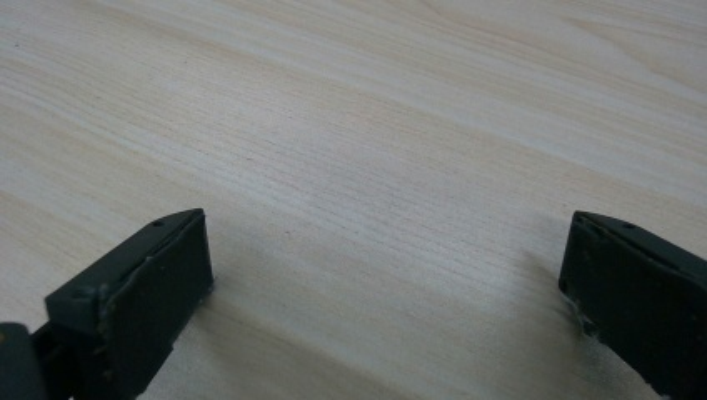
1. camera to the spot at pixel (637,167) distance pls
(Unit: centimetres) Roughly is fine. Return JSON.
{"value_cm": 13}
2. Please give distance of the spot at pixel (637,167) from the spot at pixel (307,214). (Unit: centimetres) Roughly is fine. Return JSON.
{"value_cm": 12}
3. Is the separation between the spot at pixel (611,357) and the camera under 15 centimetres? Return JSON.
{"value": true}
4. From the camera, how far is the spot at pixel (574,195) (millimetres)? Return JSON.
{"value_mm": 125}
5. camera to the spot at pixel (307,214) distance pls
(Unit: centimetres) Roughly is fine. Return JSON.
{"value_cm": 12}
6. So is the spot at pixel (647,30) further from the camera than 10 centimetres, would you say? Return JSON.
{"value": true}
